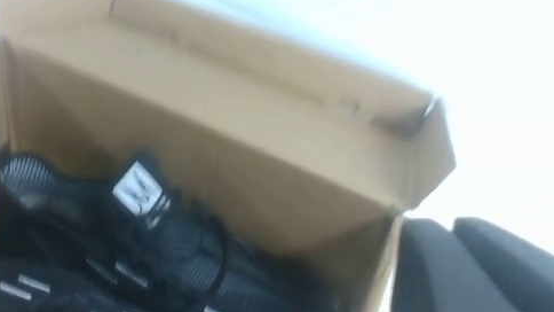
Question: Check whether the width of the white tongue label at 139,190 is under 60 millimeters.
A. Yes
B. No
Answer: A

Question: Depth estimate for the shoe at 159,251, please.
A. 467 millimeters
B. 310 millimeters
C. 206 millimeters
D. 703 millimeters
Answer: A

Question: The white tongue label at 139,190 is how far from the camera?
A. 459 millimeters
B. 964 millimeters
Answer: A

Question: What distance separates the box from the camera?
A. 2204 millimeters
B. 1038 millimeters
C. 489 millimeters
Answer: C

